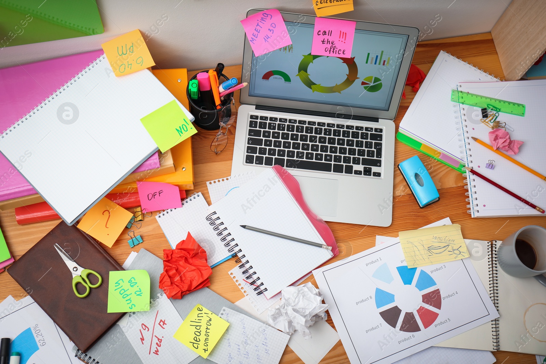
At its longest, the green ruler at (487,102) measures roughly 156mm.
Edge to edge, the notebook with spiral binding at (274,216) spans 172mm.
The depth of the laptop keyboard at (314,145) is 901mm.
The brown leather notebook cover at (59,284) measures 158mm across.
For the laptop at (328,117), the width is 316mm.
